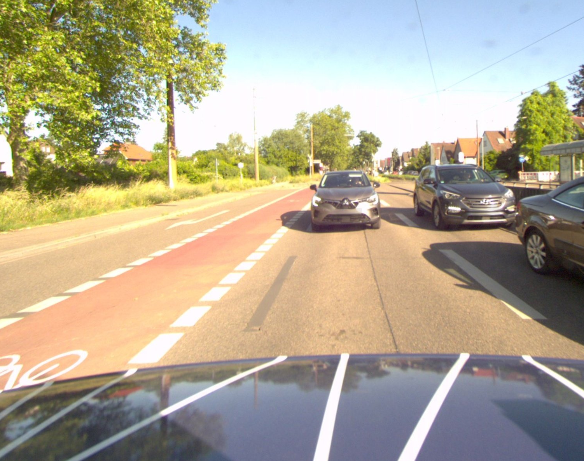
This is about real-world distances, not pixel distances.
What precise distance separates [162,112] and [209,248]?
44.1 feet

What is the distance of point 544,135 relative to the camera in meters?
37.9

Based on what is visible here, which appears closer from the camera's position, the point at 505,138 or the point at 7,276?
the point at 7,276

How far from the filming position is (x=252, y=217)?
14.0 metres

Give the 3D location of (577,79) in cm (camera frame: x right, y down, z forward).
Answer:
(6149, -3198, 6413)

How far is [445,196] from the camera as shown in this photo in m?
8.17

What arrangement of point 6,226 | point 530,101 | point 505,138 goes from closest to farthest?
point 6,226, point 530,101, point 505,138

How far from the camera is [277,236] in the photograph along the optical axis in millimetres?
9700

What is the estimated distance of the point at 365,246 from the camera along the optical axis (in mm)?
7714

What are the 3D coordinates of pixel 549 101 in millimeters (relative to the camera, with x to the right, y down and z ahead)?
(33343, -16358, 39504)

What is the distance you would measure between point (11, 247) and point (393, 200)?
14.6 metres

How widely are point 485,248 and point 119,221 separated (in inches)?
464

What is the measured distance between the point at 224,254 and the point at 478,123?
64342 mm

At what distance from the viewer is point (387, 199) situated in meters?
18.8

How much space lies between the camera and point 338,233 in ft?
30.9

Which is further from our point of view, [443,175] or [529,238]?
[443,175]

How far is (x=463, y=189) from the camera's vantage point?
8.38m

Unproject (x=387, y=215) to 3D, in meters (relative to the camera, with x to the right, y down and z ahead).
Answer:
(3.46, -0.53, 12.30)

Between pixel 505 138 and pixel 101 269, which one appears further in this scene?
pixel 505 138

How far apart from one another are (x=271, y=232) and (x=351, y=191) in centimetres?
255

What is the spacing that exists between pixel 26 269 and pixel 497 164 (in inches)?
2239

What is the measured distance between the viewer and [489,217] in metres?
7.56

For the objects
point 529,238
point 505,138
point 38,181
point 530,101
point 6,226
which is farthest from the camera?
point 505,138
